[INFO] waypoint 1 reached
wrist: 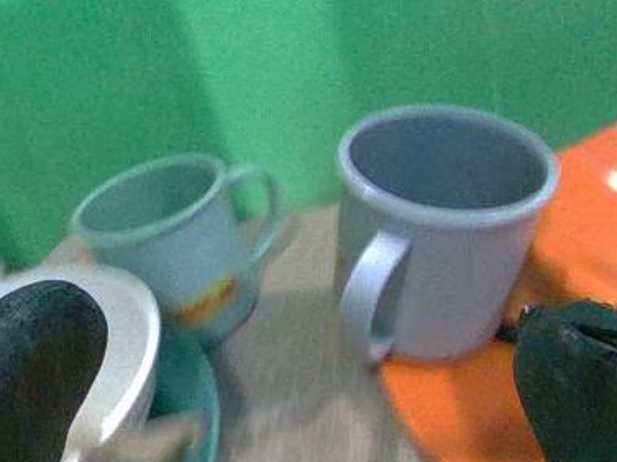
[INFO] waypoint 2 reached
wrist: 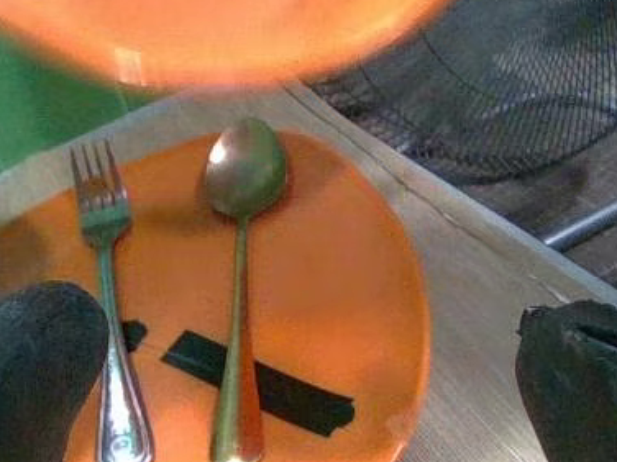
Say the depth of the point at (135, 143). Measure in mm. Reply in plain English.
Approximately 367 millimeters.
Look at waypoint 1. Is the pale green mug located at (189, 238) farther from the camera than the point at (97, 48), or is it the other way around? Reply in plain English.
I think the point at (97, 48).
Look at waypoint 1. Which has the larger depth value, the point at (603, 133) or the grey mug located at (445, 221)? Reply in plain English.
My answer is the point at (603, 133).
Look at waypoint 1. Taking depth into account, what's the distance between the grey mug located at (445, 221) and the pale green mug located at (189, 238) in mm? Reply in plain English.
My estimate is 133 millimeters.
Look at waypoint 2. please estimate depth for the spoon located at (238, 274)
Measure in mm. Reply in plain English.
Looks like 286 millimeters.
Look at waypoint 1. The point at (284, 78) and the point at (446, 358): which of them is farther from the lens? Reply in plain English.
It's the point at (284, 78).
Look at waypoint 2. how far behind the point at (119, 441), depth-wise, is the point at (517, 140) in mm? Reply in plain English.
Close to 459 millimeters.
